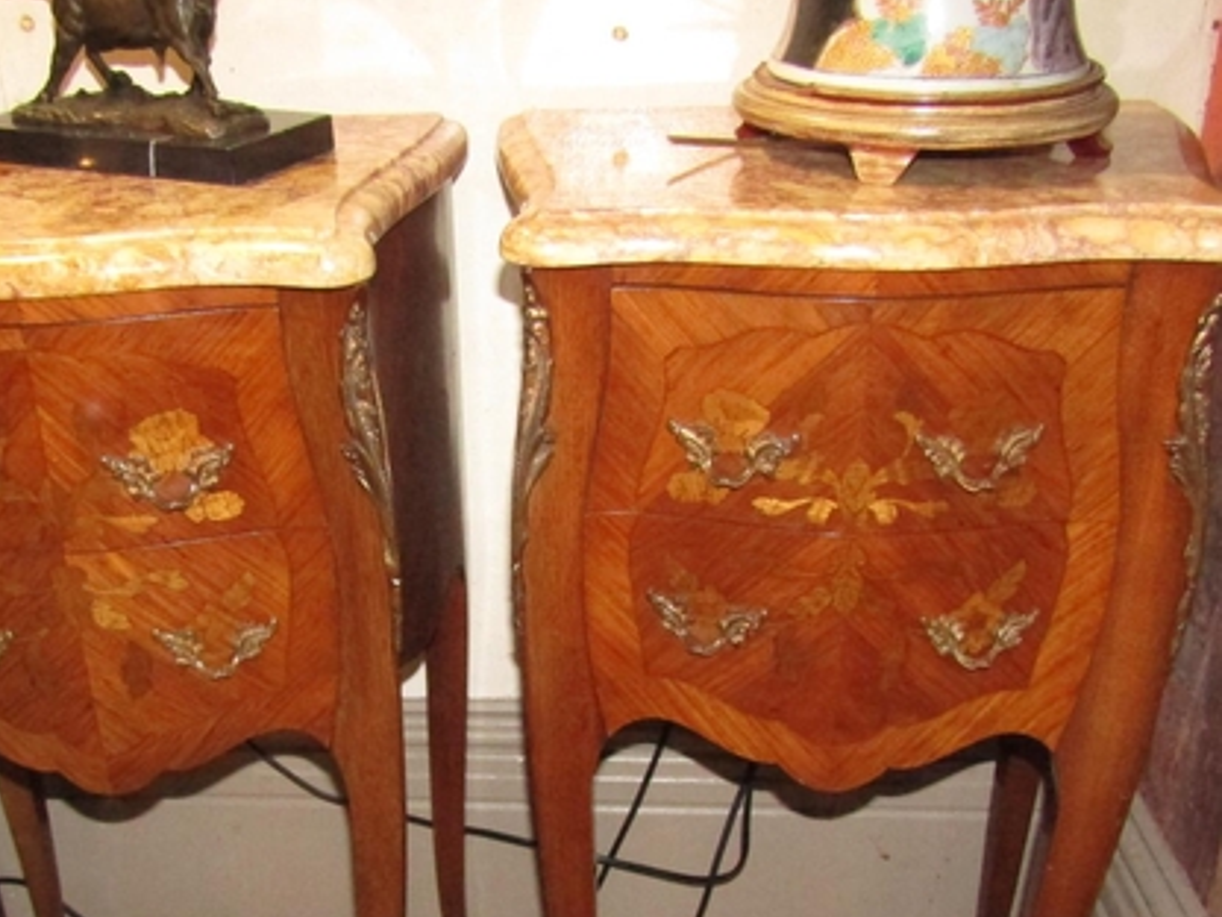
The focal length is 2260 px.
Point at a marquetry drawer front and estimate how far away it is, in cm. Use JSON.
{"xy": [862, 407], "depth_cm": 147.5}
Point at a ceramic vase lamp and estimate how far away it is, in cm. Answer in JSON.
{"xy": [932, 36], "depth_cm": 149.6}
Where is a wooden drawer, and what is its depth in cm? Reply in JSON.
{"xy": [54, 427], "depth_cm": 149.8}
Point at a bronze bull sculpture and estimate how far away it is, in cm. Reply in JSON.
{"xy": [116, 1], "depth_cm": 160.1}
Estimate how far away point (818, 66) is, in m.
1.540
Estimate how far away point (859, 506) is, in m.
1.511
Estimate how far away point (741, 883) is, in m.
2.143
